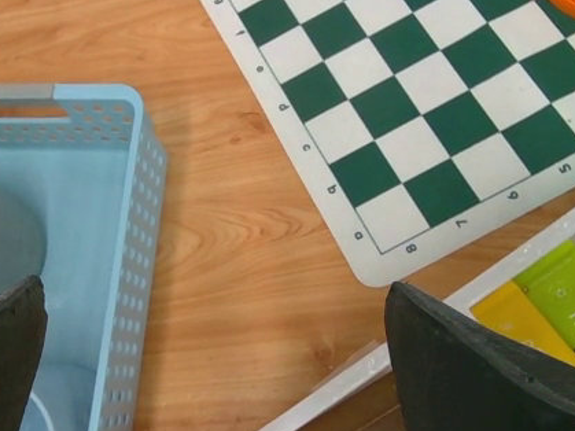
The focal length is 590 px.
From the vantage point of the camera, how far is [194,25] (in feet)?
1.558

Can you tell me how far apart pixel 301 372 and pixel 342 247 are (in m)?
0.088

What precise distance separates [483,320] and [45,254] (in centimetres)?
31.0

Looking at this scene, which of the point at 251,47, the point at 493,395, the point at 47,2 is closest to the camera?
the point at 493,395

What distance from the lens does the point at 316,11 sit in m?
0.463

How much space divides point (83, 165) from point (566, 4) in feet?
1.198

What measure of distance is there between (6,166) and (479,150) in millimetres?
357

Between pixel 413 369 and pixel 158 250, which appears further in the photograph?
pixel 158 250

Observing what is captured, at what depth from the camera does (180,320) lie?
16.22 inches

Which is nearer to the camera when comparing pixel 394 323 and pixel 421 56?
pixel 394 323

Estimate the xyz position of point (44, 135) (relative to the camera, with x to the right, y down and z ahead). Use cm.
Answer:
(-18.3, -6.0, 42.9)

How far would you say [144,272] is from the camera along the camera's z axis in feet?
1.296

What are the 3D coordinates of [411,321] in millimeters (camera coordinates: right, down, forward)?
(26, 23, 133)

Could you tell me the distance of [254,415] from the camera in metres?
0.390

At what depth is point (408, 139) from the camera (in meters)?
0.426

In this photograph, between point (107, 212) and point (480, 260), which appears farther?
point (107, 212)

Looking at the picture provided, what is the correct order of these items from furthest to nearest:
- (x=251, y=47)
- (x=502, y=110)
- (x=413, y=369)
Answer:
(x=251, y=47) → (x=502, y=110) → (x=413, y=369)

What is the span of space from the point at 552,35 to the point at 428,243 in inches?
6.79

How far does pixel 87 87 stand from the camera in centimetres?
37.0

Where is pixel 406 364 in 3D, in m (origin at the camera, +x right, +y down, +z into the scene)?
(0.026, 0.033, 0.135)

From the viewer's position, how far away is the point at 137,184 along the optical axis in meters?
0.366

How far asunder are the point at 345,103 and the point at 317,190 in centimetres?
6.8

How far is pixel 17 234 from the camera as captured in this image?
398 millimetres
